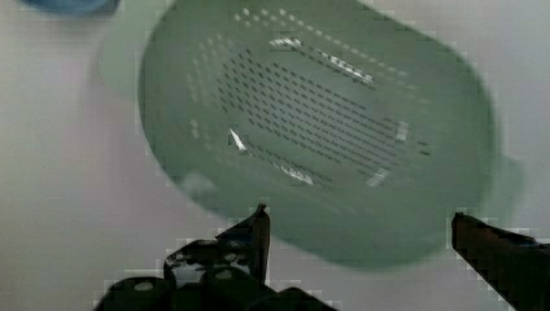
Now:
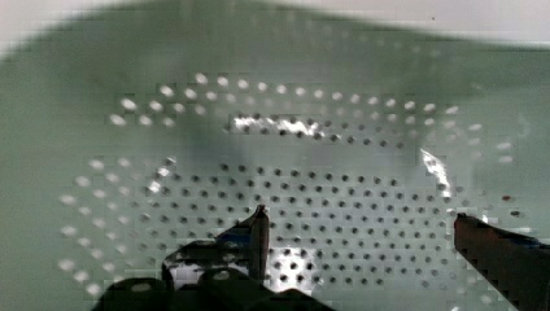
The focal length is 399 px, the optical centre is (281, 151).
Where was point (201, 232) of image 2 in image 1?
[203, 233]
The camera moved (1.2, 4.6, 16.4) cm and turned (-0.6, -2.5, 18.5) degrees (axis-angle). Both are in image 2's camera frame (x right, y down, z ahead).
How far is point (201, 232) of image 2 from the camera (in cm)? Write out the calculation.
In image 1: (203, 233)
Lens distortion: small
Corrected for the turn = (203, 233) rotated by (0.6, 2.5, -18.5) degrees = (250, 246)
Disparity in x = 250 − 201 = 49 px
Pixels from centre = 250 − 281 = -31 px
Depth = (focal length × move right − pixels from centre × move ahead) / disparity = (399 × 1.2 − (-31) × 16.4) / 49 = (478.8 − (-508.4)) / 49 = 987.2 / 49 = 20.1 cm
